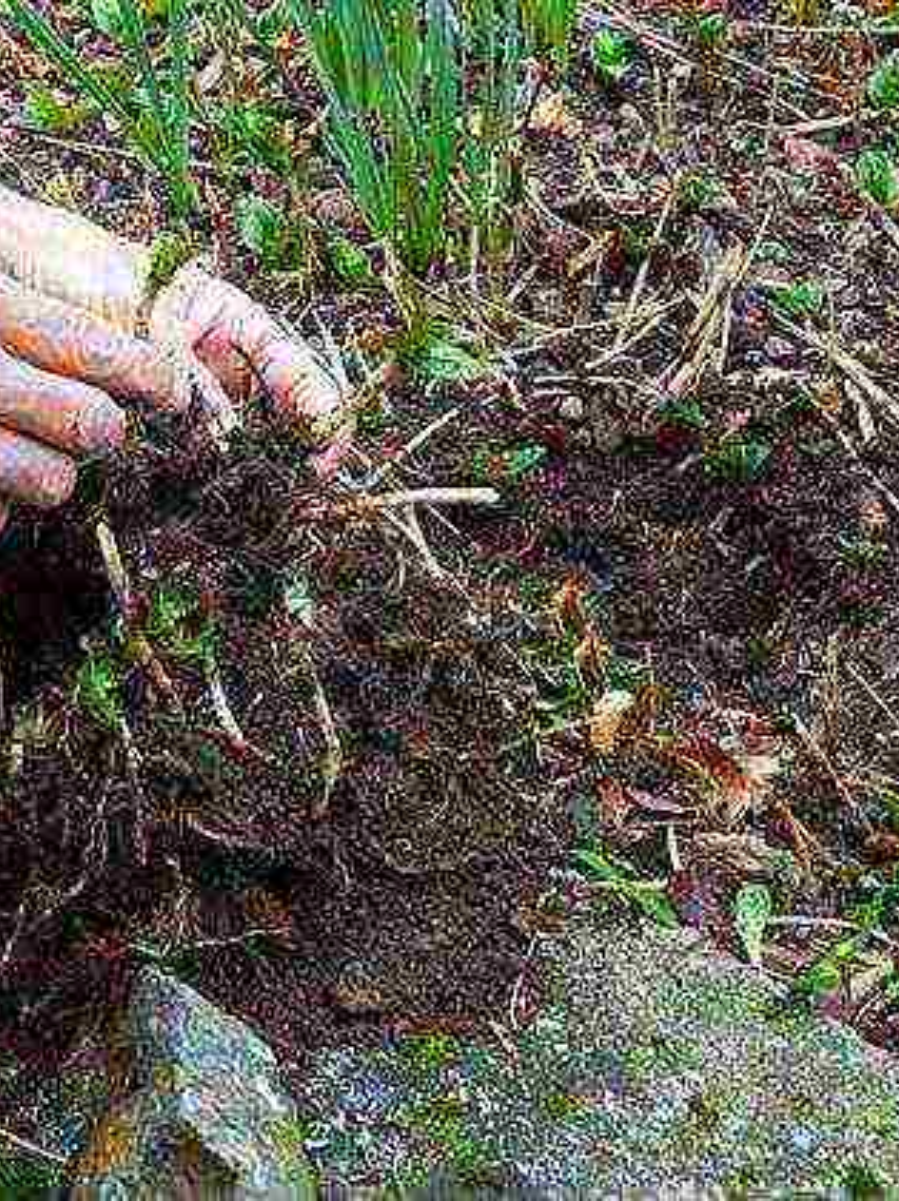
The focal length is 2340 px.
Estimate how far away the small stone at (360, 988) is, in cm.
156.0
